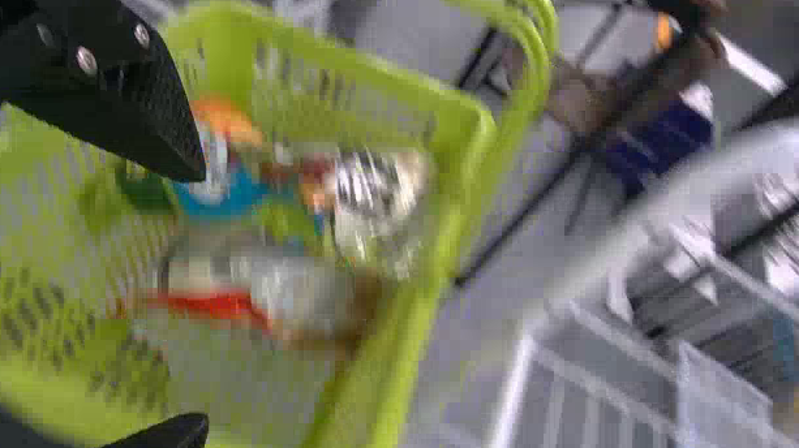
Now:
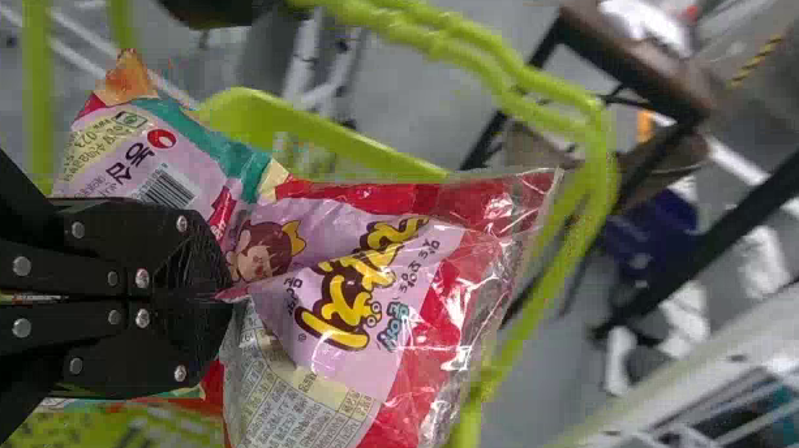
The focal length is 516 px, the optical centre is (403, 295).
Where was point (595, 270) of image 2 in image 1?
[601, 194]
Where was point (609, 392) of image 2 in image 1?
[610, 308]
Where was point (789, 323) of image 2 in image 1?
[690, 190]
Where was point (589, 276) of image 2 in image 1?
[594, 199]
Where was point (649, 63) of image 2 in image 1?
out of view
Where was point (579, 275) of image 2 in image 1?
[584, 194]
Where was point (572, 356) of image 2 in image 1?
hidden
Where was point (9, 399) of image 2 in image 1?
on the gripper
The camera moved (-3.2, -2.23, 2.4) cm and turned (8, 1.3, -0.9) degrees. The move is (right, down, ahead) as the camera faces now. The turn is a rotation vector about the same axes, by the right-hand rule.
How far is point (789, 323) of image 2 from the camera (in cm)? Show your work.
Match in image 1: (690, 190)
Lens distortion: small
Without the rotation = (690, 190) rotated by (-8, -1.3, 0.9) degrees = (671, 268)
Shift in x = 671 - 789 = -118 px
Pixels from centre = 671 - 403 = 268 px
Depth = (focal length * move right - pixels from centre * move ahead) / shift = (516 * (-3.2) - 268 * 2.4) / (-118) = (-1651.2 - 643.2) / (-118) = -2294.4 / (-118) = 19.4 cm
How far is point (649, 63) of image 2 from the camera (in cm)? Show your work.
Match in image 1: out of view, so can't triangulate
Depth: about 93.4 cm
